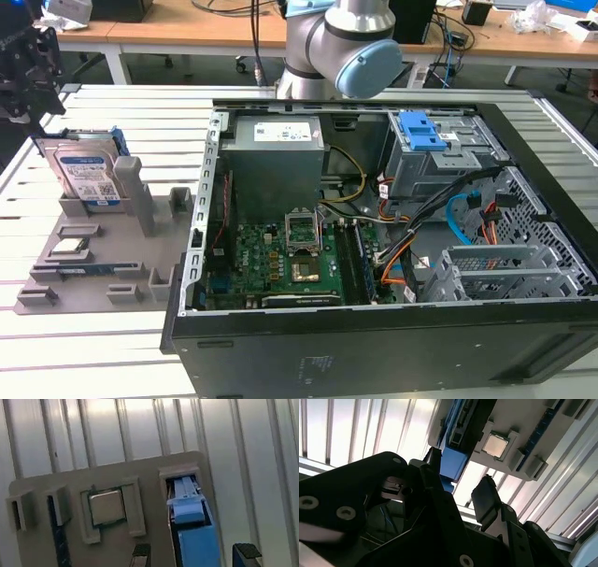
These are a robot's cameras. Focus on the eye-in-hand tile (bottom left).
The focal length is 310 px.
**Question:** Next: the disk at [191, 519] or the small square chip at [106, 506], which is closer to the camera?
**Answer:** the disk

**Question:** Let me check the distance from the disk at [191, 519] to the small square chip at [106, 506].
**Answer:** roughly 16.5 centimeters

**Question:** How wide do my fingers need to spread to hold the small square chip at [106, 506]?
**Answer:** roughly 3.2 centimeters

